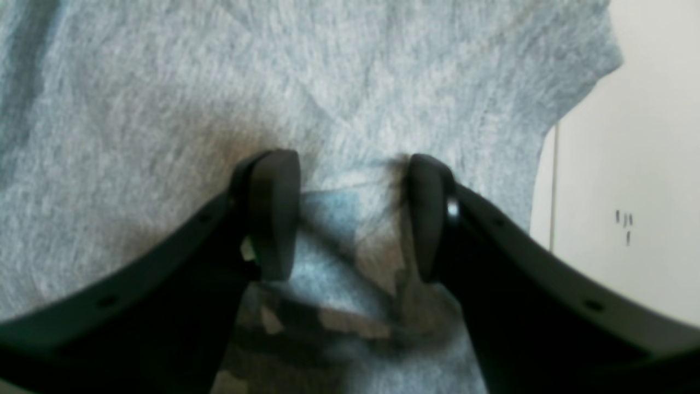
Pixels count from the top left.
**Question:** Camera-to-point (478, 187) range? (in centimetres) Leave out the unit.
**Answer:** 11.9

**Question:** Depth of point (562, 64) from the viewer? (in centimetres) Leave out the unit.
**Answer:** 11.2

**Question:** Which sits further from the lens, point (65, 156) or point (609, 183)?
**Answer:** point (609, 183)

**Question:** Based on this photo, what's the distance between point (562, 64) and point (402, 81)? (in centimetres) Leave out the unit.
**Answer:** 6.1

